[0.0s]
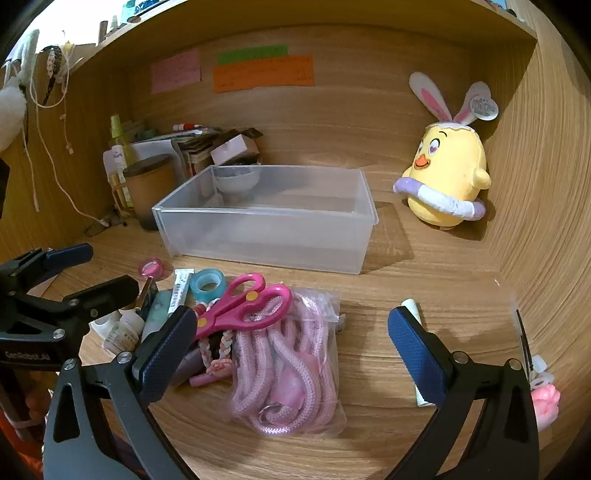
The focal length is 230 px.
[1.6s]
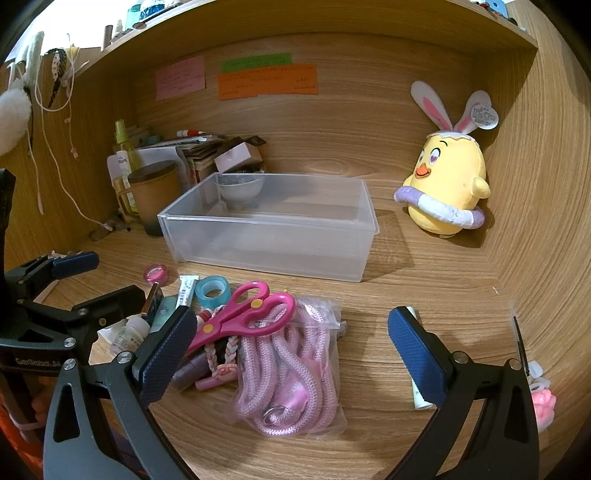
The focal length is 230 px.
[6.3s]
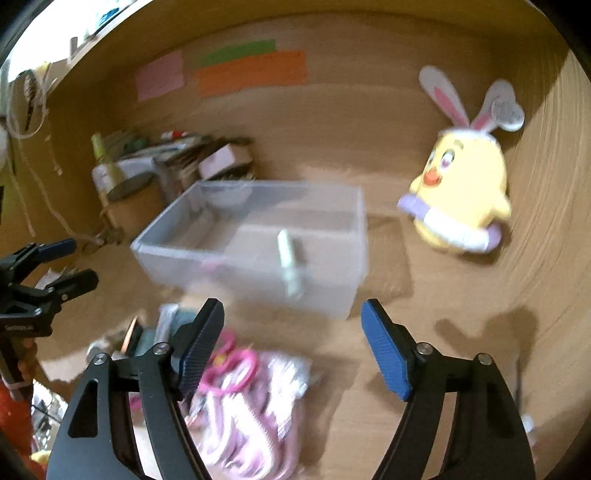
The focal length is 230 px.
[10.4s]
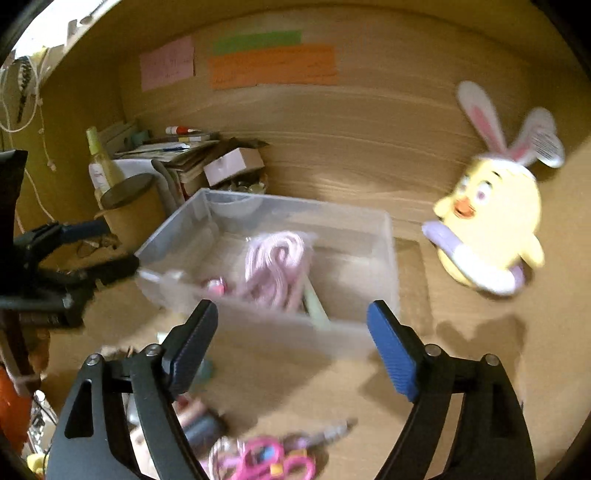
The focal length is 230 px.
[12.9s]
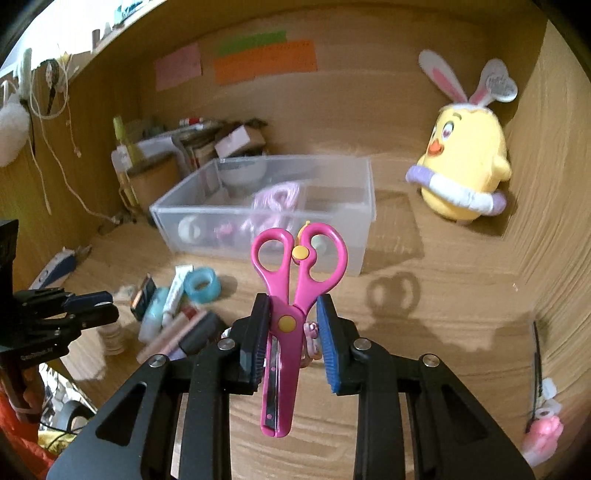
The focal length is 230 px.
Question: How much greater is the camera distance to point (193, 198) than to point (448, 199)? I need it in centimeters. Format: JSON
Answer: {"answer_cm": 9.6}

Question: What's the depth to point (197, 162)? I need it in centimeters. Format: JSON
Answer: {"answer_cm": 37.5}

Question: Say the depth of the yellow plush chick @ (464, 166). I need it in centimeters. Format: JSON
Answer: {"answer_cm": 20.9}

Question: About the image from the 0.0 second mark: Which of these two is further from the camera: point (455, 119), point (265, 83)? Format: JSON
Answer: {"answer": "point (265, 83)"}

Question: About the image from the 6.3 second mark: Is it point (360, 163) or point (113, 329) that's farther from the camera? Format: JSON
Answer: {"answer": "point (360, 163)"}

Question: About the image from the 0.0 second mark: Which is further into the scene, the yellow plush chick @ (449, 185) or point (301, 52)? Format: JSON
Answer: {"answer": "point (301, 52)"}

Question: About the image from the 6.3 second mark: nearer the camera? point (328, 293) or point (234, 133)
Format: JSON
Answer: {"answer": "point (328, 293)"}

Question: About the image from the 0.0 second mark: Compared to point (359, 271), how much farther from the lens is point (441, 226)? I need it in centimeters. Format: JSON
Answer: {"answer_cm": 5.8}

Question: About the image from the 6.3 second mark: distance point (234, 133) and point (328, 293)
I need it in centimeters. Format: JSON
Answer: {"answer_cm": 34.3}

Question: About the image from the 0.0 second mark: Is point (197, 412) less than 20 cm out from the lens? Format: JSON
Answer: {"answer": true}

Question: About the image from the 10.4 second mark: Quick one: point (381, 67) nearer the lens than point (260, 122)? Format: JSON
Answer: {"answer": true}

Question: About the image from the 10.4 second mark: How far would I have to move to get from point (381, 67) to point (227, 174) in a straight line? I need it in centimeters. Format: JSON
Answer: {"answer_cm": 27.5}

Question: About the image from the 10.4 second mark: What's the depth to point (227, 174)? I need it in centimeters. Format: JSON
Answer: {"answer_cm": 31.9}

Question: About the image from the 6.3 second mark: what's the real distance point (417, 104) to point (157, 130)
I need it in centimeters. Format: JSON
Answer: {"answer_cm": 52.1}

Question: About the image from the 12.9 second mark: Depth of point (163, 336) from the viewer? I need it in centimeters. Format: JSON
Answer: {"answer_cm": 17.6}

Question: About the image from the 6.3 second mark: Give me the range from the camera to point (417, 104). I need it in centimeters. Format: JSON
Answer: {"answer_cm": 27.1}

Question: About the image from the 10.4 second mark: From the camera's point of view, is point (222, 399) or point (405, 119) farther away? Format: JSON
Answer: {"answer": "point (405, 119)"}

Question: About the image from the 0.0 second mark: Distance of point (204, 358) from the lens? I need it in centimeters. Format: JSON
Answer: {"answer_cm": 14.9}

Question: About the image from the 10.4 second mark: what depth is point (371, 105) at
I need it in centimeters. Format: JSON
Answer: {"answer_cm": 26.5}

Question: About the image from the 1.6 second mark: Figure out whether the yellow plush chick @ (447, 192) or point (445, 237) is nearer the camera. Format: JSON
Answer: {"answer": "yellow plush chick @ (447, 192)"}

